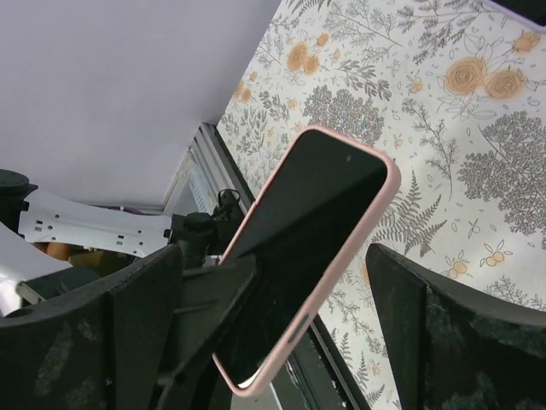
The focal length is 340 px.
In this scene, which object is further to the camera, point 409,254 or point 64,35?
point 64,35

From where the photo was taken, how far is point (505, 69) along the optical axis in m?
0.32

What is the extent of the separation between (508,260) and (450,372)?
0.29 m

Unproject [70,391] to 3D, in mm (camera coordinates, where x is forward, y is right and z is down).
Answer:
(72, -45, 40)

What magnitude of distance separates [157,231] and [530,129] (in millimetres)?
470

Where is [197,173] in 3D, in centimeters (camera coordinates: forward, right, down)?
(77.0, -18.2, -8.0)

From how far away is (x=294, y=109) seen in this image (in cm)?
54.1

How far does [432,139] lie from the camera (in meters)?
0.37

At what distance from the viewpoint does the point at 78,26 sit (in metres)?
0.54

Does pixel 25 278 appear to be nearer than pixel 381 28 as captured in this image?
Yes

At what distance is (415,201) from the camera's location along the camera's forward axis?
14.86 inches

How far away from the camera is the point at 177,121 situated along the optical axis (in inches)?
29.49

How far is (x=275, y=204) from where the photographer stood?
20.1 cm

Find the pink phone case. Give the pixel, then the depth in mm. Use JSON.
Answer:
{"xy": [386, 192], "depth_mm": 158}

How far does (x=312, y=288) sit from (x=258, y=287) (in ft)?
0.12

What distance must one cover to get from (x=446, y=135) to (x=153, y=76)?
1.788ft

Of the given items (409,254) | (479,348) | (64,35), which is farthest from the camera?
(64,35)

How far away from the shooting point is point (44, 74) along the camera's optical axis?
57.0 cm
